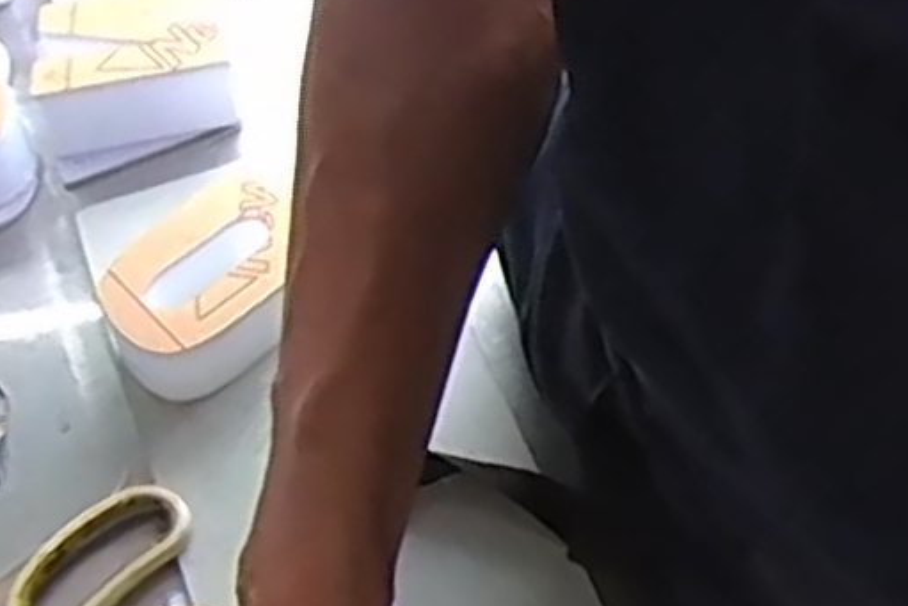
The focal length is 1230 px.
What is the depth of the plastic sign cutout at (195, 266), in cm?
48.3
